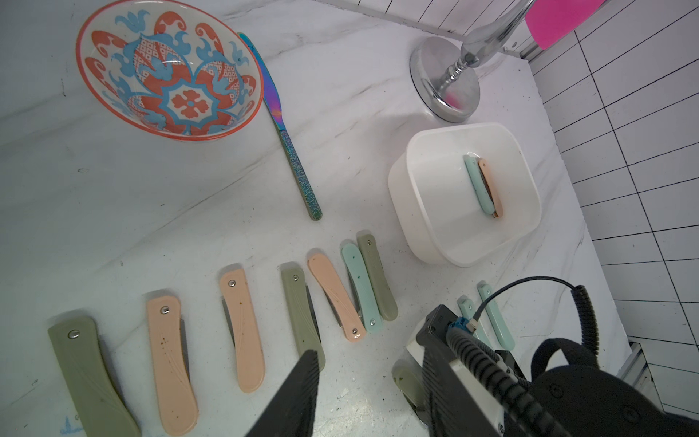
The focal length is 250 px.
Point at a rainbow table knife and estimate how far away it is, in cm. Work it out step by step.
Location: (288, 139)
Edge pixels: (248, 37), (319, 219)
Size in the image = sqrt((319 - 248)^2 + (219 - 37)^2) = 195 px
Real size ≈ 22.2 cm
Depth = focal length * real size / size in the image = 250 * 22.2 / 195 = 28.5 cm
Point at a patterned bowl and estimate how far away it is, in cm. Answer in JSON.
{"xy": [170, 72], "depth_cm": 23.4}
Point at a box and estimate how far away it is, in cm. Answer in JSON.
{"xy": [409, 211], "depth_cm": 29.7}
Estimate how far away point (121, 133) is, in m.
0.216
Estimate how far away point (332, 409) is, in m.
0.244
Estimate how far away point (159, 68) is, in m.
0.228
